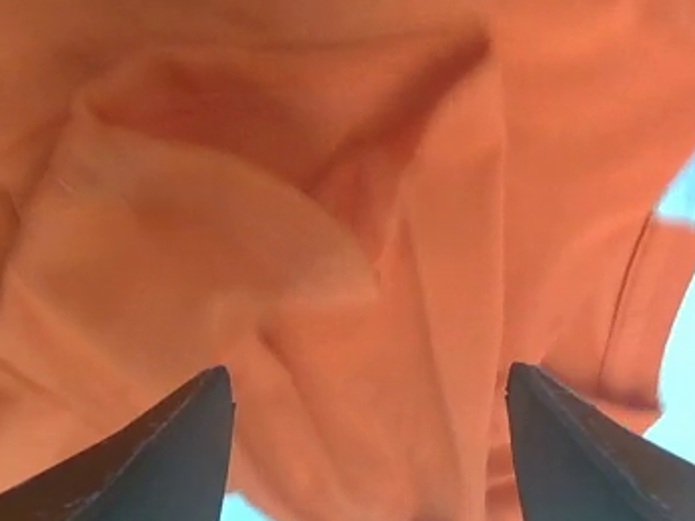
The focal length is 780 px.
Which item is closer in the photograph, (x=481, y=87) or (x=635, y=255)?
(x=481, y=87)

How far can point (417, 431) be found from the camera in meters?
0.262

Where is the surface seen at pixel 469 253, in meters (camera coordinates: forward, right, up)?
(0.229, 0.036, 0.002)

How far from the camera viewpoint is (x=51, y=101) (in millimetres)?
186

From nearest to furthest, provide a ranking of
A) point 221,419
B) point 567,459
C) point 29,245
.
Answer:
point 567,459 < point 221,419 < point 29,245

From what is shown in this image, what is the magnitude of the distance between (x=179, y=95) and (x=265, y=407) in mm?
102

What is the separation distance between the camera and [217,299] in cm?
19.6

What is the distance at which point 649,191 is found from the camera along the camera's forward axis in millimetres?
231

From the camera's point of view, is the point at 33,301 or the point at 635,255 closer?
the point at 33,301

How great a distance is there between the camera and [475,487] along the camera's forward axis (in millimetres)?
268

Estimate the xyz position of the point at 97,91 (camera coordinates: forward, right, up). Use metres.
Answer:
(0.183, -0.057, 0.039)

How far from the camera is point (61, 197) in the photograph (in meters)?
0.182

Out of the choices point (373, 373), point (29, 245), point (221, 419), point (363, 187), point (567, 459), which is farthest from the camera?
point (373, 373)

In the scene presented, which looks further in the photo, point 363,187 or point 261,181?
point 363,187

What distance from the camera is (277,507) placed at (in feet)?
0.838

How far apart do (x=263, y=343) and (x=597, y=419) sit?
0.135 meters

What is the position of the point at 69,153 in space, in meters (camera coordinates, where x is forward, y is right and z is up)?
(0.178, -0.062, 0.024)

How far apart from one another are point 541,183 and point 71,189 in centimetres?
12.8

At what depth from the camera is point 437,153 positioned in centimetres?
21.3

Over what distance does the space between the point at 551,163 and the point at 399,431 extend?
0.102 m

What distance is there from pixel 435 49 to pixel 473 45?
0.010m

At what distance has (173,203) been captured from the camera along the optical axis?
18.5 centimetres

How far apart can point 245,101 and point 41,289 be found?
0.222ft
